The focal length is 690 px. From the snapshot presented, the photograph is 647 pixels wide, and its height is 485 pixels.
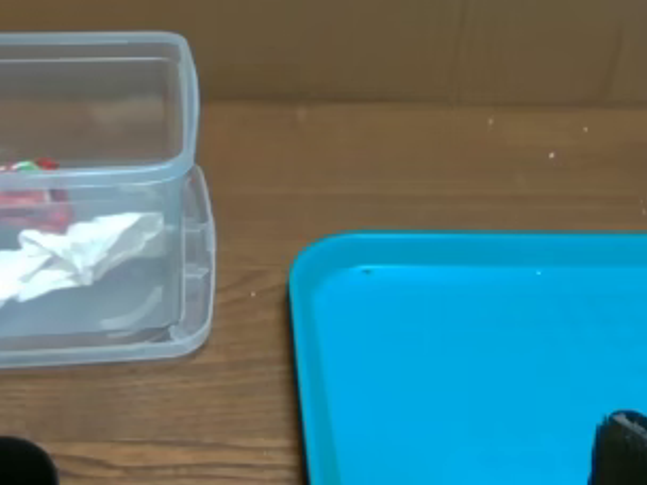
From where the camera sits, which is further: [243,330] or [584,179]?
[584,179]

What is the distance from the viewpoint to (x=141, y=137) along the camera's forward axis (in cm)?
45.0

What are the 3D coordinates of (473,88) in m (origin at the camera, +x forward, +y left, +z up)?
(0.622, -0.133, 0.139)

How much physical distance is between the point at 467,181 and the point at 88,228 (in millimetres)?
283

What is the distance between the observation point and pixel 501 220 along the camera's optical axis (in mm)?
466

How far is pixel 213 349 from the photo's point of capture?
345 millimetres

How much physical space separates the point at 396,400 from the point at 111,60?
25.9 centimetres

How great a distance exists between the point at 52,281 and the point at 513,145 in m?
0.376

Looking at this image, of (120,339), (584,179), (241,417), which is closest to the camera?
(241,417)

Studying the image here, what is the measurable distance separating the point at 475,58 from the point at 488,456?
0.398m

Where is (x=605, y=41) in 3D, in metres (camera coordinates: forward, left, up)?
(0.609, -0.244, 0.176)

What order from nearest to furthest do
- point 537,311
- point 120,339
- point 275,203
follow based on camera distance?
point 120,339 → point 537,311 → point 275,203

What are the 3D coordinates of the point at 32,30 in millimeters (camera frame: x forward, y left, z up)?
(556, 246, 179)

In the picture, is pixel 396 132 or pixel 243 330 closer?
pixel 243 330

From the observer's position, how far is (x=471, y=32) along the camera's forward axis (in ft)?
1.937

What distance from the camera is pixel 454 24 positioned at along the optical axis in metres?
0.585

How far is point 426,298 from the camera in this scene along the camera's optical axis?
0.389m

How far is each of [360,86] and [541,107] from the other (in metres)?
0.162

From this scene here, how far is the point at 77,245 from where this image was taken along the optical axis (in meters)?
0.330

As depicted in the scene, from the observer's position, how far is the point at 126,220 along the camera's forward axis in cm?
32.7

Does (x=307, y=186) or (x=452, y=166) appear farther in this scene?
(x=452, y=166)

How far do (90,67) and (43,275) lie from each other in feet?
0.479

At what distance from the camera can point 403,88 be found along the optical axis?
0.616m
